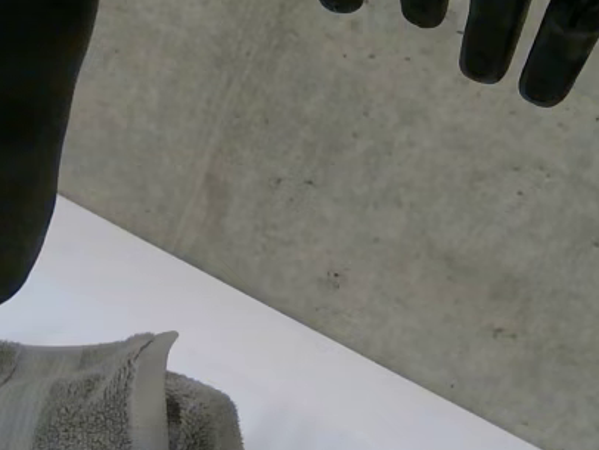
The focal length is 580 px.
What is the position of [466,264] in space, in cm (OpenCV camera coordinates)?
(19.4, 4.6, 66.9)

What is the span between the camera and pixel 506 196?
642mm

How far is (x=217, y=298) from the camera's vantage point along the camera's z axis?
71.2cm

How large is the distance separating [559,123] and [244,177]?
1.201 feet

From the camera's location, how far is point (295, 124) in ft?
2.270

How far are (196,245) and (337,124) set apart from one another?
24.1 centimetres

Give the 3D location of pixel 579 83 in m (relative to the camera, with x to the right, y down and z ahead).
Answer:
(0.292, -0.148, 0.599)

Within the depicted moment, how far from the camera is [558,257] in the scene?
0.640 metres

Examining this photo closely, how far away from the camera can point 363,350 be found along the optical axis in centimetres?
72.4

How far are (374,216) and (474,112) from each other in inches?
6.37

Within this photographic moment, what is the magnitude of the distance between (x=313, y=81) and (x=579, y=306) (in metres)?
0.395

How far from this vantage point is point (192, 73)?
2.343ft

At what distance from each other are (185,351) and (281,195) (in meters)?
0.225

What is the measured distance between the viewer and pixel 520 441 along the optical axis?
680mm

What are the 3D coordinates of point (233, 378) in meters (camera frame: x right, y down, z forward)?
(-0.066, 0.154, 0.585)

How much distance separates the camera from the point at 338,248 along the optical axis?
707 mm

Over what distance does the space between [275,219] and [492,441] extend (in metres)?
0.363

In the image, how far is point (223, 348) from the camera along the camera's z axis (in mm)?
623
